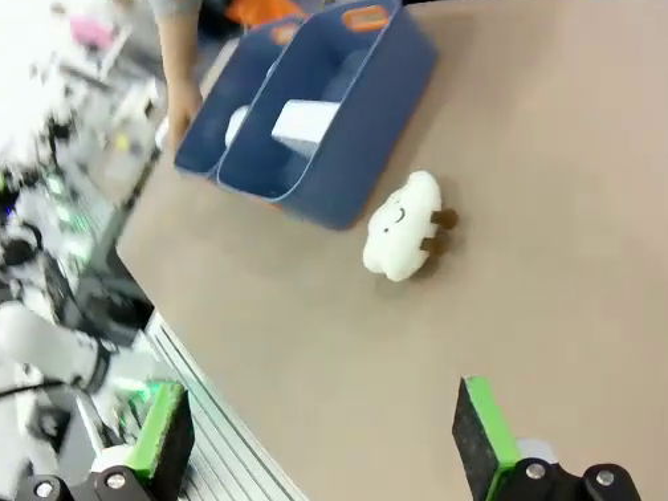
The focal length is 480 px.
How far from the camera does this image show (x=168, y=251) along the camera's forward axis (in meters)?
0.86

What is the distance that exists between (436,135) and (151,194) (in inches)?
30.72

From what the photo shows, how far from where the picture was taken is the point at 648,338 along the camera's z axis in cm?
27.8

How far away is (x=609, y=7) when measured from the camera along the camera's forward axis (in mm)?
395

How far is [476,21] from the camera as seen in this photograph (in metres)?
0.52

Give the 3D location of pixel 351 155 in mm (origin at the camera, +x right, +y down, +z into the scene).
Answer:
(19, -98, 490)

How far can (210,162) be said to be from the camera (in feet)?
2.61

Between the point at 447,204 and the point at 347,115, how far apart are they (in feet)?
0.44

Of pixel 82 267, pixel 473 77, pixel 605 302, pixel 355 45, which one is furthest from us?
pixel 82 267

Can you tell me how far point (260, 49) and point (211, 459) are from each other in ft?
2.38

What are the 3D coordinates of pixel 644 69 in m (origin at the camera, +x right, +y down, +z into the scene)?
(0.281, -0.163, 0.346)

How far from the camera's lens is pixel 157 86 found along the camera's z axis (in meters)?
2.07

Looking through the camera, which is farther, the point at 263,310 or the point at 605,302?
the point at 263,310

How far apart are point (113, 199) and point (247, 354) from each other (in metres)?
1.65

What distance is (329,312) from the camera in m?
0.50

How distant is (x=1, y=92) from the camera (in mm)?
3779

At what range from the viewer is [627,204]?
32.4cm

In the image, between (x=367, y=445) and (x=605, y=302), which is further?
(x=367, y=445)

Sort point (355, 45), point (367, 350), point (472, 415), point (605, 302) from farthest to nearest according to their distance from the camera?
point (355, 45) > point (367, 350) > point (605, 302) > point (472, 415)

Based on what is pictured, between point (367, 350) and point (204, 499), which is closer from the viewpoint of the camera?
point (367, 350)

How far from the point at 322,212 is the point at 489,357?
9.11 inches

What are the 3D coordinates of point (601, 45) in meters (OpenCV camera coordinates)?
(0.263, -0.200, 0.389)

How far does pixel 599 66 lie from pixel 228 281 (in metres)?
0.54
